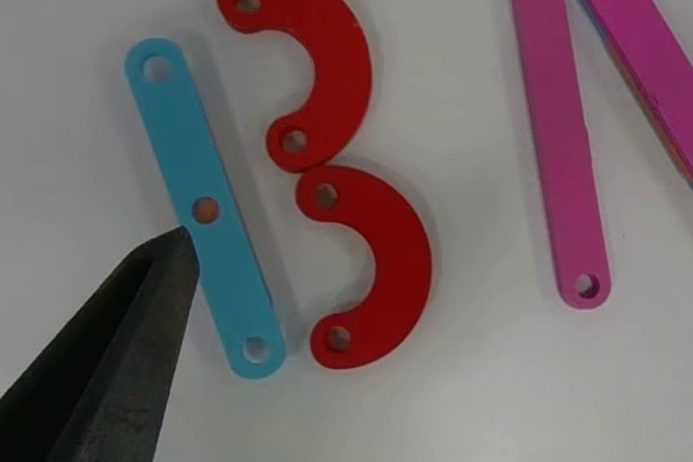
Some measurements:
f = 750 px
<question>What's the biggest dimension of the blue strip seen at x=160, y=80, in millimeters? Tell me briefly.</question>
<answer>Physically, the blue strip seen at x=160, y=80 is about 120 mm in length.</answer>
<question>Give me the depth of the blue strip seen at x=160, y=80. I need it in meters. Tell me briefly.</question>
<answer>The blue strip seen at x=160, y=80 lies at roughly 0.251 m from the camera.</answer>
